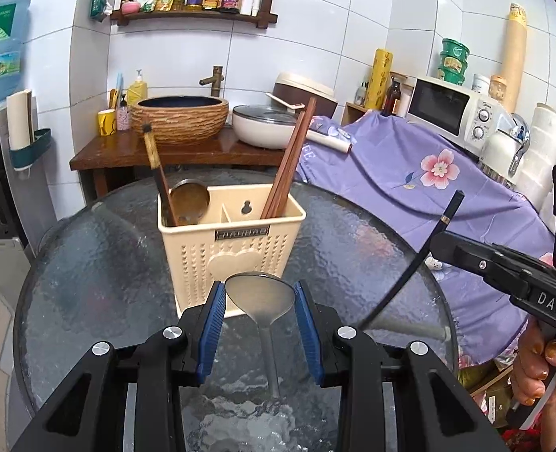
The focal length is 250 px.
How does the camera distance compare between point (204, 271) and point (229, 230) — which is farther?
point (204, 271)

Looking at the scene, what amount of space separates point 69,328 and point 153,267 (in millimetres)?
170

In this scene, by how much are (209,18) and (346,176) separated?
0.940 m

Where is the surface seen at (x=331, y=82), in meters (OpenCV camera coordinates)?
(0.303, -0.780, 1.156)

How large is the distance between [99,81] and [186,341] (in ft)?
3.855

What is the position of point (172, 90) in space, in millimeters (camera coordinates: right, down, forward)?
(-486, -639, 952)

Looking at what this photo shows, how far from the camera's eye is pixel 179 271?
22.2 cm

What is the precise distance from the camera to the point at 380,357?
0.223ft

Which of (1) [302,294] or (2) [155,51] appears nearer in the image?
(1) [302,294]

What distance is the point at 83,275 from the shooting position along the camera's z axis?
0.949 feet

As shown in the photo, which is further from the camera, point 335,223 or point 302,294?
point 335,223

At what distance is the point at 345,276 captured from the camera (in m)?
0.415

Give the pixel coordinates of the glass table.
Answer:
[101,274]

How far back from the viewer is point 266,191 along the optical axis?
288 millimetres

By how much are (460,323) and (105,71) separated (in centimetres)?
167.6

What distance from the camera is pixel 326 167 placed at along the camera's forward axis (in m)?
0.863

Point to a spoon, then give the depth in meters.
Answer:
(260, 298), 0.129 meters

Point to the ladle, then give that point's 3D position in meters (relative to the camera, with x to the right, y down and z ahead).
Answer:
(189, 202), at (-0.092, -0.024, 0.245)

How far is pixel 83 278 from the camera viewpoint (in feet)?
0.938

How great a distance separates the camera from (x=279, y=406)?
0.722ft
